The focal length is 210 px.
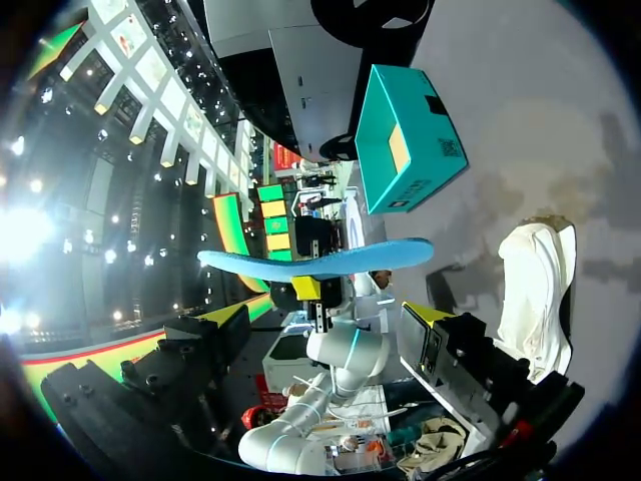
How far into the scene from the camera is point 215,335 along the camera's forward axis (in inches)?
2.86

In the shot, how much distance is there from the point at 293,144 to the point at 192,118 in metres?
5.047

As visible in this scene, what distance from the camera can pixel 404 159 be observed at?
65.0 cm

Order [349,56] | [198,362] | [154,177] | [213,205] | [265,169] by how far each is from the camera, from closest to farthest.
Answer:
[198,362], [349,56], [154,177], [213,205], [265,169]

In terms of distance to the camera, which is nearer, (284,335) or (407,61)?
(407,61)

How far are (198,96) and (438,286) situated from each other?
839.7 cm

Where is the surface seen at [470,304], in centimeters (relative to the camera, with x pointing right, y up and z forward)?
(32.0, -16.2, 36.9)

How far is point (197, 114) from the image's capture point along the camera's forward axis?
5545 mm

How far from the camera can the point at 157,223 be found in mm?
4577

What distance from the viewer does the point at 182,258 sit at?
5444 millimetres

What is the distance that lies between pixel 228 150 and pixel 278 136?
213.18 inches

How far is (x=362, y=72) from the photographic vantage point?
170.0 cm

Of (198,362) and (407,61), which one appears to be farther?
(407,61)

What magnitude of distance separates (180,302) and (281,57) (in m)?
6.573

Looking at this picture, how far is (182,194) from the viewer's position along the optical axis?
5.554 m

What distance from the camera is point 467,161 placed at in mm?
347

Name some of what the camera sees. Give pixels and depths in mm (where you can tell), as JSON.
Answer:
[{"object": "teal box", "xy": [405, 139], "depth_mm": 344}, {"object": "insole", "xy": [321, 260], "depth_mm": 194}, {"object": "shoe", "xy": [536, 291]}]

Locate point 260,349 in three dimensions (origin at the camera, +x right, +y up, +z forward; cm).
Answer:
(-232.3, -428.1, 657.7)
